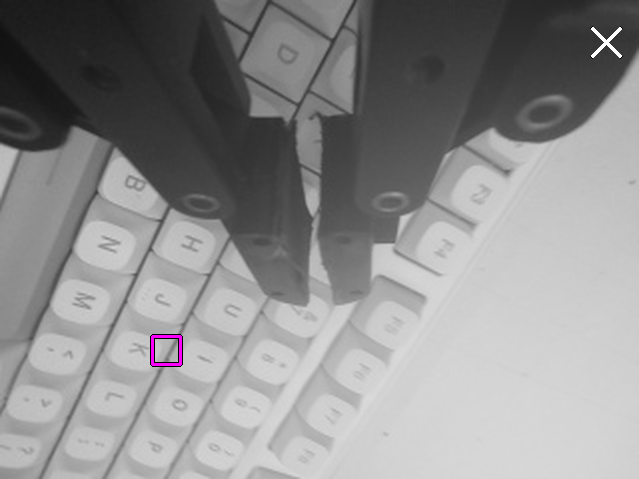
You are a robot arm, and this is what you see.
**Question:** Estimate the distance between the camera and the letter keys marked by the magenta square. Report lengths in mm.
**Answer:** 135

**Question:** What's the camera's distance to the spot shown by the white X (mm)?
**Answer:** 49

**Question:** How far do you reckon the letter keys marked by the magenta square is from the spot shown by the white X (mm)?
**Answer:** 131

